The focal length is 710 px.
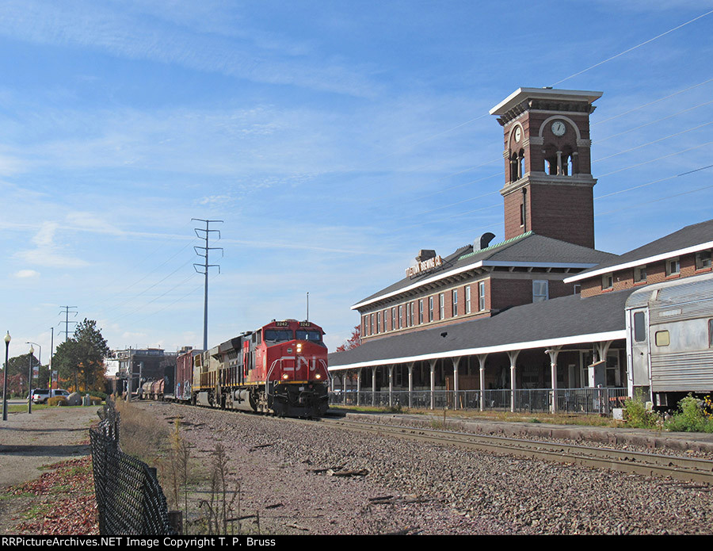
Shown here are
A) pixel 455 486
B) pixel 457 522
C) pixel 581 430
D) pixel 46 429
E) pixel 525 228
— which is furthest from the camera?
pixel 525 228

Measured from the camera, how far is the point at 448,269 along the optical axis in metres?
50.5

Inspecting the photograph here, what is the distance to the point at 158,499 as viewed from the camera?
16.4 feet

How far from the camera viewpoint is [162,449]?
1709 cm

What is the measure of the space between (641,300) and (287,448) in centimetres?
1171

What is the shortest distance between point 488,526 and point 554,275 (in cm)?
3697

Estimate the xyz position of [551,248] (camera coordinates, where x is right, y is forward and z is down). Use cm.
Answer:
(1254, 4550, -173)

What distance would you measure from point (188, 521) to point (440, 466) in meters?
5.93

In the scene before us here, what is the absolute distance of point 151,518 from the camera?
17.3 feet

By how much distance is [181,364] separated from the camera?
55.5m

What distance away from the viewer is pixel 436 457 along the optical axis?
570 inches

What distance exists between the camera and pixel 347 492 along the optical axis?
1065 cm

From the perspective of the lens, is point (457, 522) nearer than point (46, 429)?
Yes

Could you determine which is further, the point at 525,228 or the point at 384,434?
the point at 525,228

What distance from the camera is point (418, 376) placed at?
5081cm

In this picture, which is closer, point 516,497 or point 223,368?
point 516,497

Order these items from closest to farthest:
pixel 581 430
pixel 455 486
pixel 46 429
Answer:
pixel 455 486, pixel 581 430, pixel 46 429

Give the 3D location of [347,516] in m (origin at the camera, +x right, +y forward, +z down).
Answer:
(-0.11, 8.88, 3.02)

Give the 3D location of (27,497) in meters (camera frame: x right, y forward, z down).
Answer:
(-5.37, 11.55, 3.62)

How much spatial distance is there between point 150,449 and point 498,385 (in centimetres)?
2771

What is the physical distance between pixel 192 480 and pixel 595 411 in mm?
17080

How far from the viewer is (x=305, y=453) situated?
1584 centimetres

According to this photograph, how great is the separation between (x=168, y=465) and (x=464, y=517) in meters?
6.04
